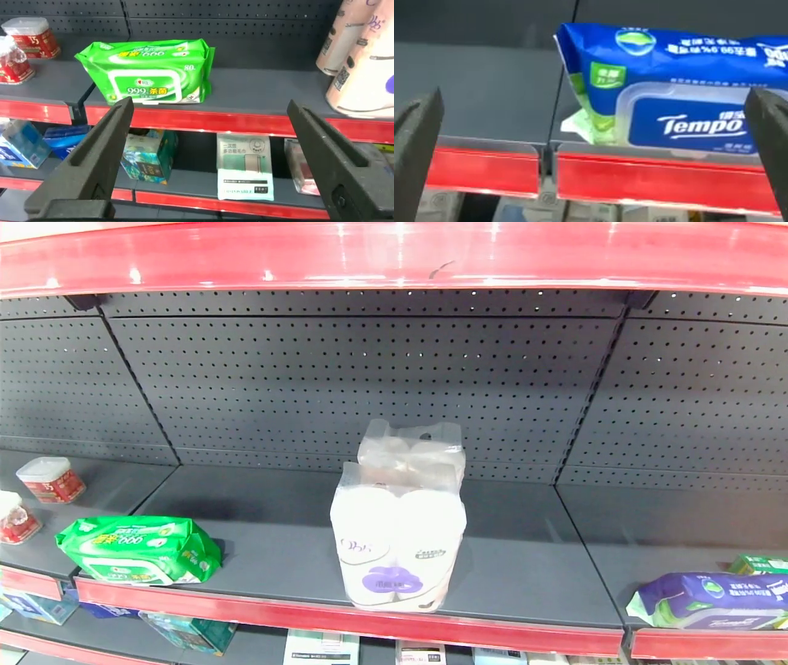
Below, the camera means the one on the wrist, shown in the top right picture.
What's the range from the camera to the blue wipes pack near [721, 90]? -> 26.9 cm
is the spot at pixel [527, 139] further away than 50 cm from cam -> no
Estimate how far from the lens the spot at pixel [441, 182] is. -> 36.1 cm
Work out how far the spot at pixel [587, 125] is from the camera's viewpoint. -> 34.4 cm
